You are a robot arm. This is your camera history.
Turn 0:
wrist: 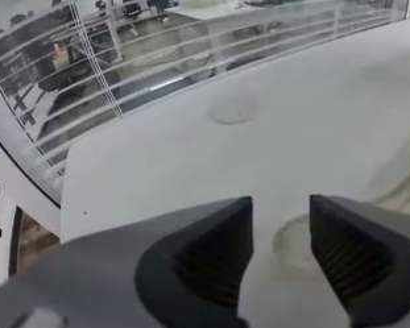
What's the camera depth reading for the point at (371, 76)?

about 7.5 inches

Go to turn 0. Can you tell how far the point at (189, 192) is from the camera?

about 6.5 inches

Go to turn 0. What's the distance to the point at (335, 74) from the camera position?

about 8.4 inches

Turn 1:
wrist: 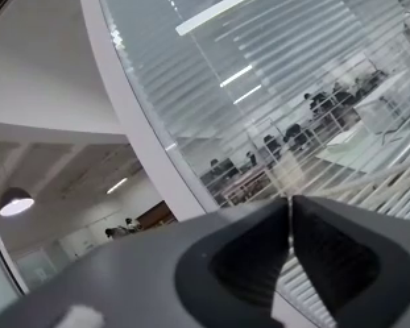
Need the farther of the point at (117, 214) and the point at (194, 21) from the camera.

the point at (117, 214)

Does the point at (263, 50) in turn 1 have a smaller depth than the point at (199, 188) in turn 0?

no

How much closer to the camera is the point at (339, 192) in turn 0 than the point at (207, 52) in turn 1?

10.0 inches

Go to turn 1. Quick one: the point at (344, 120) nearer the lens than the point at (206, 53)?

yes

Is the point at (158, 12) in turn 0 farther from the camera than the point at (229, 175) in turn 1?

no

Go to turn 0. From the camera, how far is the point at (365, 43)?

about 10.0 inches

